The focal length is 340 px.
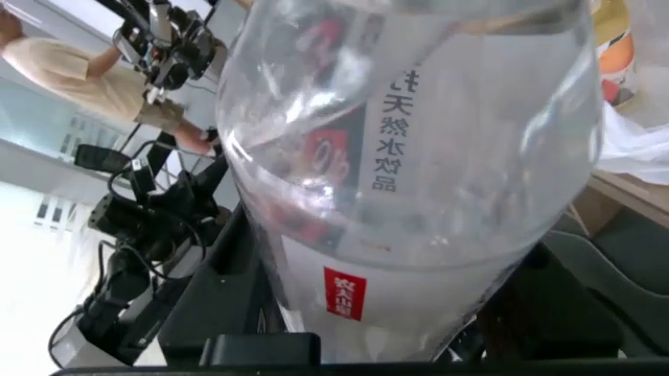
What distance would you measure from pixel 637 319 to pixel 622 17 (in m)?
0.842

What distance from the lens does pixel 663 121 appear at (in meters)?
0.355

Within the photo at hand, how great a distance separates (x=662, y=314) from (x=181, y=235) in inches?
42.13

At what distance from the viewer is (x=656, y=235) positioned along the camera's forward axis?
2.773 feet

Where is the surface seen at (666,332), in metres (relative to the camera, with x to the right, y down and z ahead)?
(0.773, 0.342, 0.785)

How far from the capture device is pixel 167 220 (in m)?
0.484

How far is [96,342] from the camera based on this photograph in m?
0.475

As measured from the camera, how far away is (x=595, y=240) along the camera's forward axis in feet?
3.044

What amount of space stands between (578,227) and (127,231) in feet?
3.418

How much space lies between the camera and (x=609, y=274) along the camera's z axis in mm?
881

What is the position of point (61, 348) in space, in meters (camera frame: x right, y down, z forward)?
(-0.383, 0.228, 0.469)

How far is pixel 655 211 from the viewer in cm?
35.4

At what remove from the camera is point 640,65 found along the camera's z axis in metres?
0.364

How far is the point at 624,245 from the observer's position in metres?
0.882

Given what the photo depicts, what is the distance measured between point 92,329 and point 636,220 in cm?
120.9

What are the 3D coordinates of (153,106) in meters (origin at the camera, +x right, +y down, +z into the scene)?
(-0.789, -0.350, 1.470)
